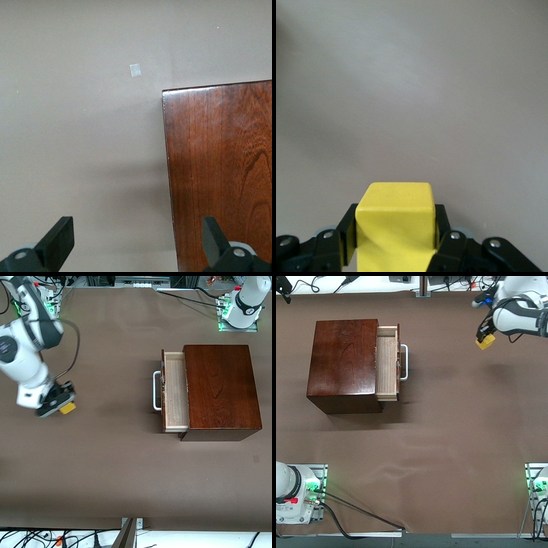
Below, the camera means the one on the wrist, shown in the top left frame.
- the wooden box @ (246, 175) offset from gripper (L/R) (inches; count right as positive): 6.7
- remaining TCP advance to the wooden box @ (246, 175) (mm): 205
